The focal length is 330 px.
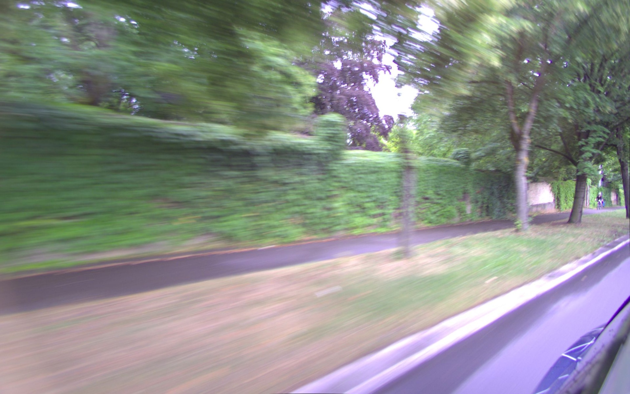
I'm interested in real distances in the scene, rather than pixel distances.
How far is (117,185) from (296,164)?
4.20m

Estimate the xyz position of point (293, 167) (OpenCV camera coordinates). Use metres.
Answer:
(-0.45, -0.65, 8.47)

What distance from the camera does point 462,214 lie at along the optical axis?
15075 mm

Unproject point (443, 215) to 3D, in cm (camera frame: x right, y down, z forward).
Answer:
(559, 91, 1373)

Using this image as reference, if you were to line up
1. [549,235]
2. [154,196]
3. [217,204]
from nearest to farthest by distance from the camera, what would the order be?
[154,196], [217,204], [549,235]

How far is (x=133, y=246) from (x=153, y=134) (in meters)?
2.02

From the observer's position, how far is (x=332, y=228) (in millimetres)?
9141

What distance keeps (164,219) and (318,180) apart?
417cm

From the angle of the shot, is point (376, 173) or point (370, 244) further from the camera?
point (376, 173)

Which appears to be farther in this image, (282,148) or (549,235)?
(549,235)

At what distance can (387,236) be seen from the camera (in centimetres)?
977

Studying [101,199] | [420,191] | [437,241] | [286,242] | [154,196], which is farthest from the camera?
[420,191]

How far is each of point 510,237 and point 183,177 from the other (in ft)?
30.2

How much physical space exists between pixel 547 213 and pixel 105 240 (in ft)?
87.2

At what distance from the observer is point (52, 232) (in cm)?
516

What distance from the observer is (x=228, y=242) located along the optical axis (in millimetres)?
7149

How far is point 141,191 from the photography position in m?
6.05

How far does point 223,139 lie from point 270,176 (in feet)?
4.91

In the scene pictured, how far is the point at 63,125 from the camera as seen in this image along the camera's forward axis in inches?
206

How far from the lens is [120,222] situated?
5734mm

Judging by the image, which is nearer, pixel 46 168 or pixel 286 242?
pixel 46 168

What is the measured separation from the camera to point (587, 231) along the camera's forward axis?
11.5 meters

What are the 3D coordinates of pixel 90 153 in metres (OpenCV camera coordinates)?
(-3.70, -0.64, 5.48)
